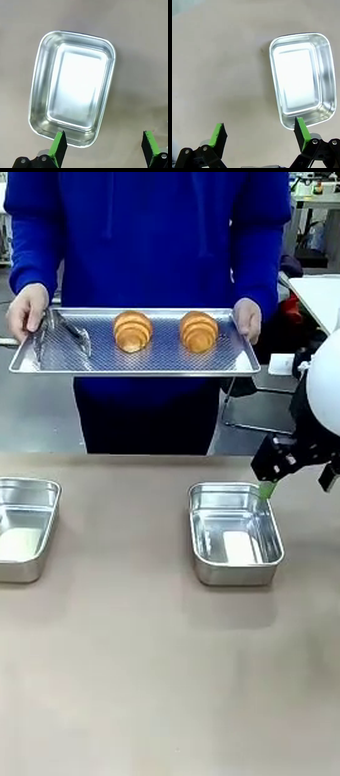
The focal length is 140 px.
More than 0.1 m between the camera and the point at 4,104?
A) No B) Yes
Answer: B)
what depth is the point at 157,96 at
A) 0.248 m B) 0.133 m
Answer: A)
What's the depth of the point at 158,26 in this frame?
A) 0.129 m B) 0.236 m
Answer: B)
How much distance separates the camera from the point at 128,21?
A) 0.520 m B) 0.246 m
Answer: B)
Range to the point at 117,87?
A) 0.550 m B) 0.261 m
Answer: B)
